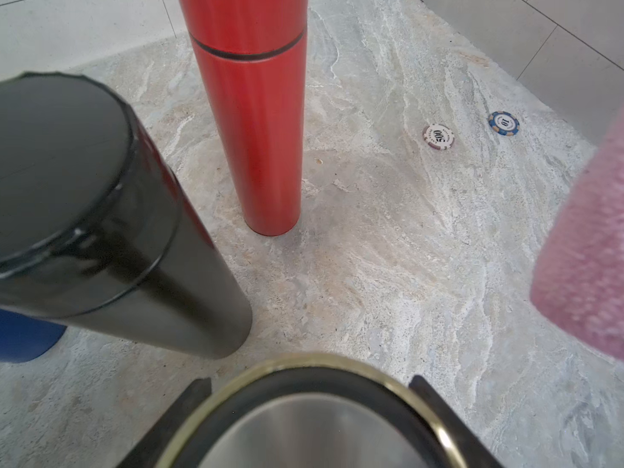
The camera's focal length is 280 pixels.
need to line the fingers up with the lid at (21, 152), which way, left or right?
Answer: Aligning the TCP with the lid at (21, 152) requires a shift to the left.
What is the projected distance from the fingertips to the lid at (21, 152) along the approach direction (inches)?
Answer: The gripper's remaining advance to be level with the lid at (21, 152) is 0.4in.
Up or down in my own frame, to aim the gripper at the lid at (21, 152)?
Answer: In the gripper's frame, the vertical direction toward the lid at (21, 152) is up.
